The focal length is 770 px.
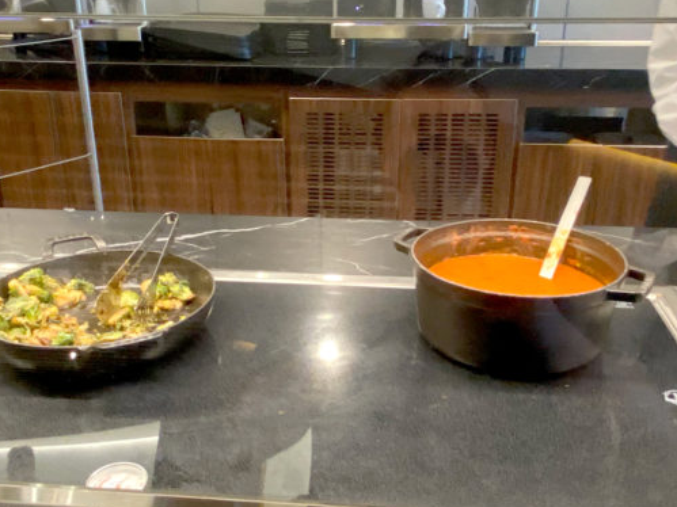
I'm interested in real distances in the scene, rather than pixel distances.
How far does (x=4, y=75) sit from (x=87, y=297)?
2680mm

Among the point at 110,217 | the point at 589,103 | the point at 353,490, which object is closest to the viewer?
the point at 353,490

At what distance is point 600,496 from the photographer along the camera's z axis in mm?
615

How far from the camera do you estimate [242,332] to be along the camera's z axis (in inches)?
35.3

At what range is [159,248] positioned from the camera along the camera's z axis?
112 centimetres

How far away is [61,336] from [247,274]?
0.32 metres

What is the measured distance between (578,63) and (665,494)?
334cm

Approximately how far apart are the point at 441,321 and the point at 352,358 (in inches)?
4.2

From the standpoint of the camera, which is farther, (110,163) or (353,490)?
(110,163)

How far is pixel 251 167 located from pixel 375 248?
2016mm

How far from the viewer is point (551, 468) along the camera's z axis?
0.65 m

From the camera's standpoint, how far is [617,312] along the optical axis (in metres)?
0.95

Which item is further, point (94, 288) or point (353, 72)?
point (353, 72)

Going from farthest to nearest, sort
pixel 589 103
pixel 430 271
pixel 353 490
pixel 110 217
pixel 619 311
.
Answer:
pixel 589 103 → pixel 110 217 → pixel 619 311 → pixel 430 271 → pixel 353 490

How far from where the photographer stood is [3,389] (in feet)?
2.55

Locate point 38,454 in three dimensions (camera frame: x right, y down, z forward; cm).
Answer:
(-26, 18, 66)

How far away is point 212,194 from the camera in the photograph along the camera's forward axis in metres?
3.17

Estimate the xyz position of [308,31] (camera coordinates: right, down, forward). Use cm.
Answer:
(-12, -88, 304)

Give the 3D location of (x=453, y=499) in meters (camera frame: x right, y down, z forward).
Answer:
(0.09, 0.20, 0.61)

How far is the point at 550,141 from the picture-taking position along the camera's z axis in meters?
2.95

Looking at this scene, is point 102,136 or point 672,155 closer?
point 672,155

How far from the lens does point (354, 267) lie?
1.09 meters

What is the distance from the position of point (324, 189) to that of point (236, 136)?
0.42 m
